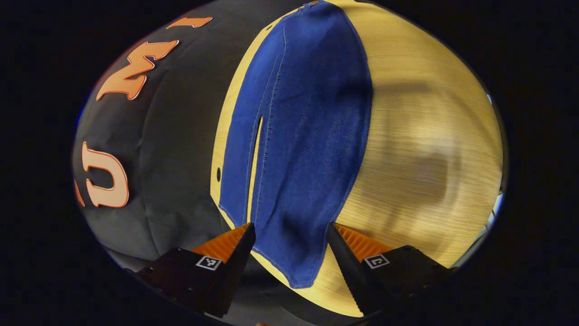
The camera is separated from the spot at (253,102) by thirty-one centimetres.
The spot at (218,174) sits fifty-two centimetres from the camera.
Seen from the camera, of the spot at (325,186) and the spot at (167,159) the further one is the spot at (167,159).
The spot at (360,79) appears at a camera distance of twelve centimetres.
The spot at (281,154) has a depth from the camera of twenty-two centimetres.
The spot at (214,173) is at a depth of fifty-seven centimetres.
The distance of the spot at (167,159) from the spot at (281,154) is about fifty-two centimetres.
